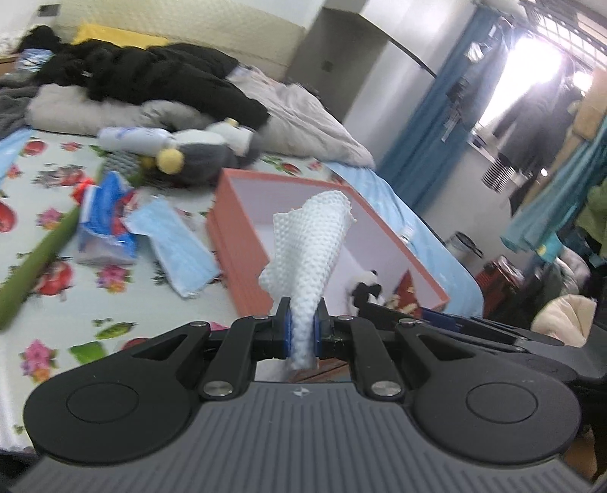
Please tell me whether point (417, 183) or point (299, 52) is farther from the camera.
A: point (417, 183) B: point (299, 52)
A
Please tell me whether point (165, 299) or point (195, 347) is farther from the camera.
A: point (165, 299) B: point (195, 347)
A
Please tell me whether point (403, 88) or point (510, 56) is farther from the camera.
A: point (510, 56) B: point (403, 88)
B
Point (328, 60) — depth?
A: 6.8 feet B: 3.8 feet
A
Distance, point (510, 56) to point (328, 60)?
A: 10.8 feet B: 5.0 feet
B
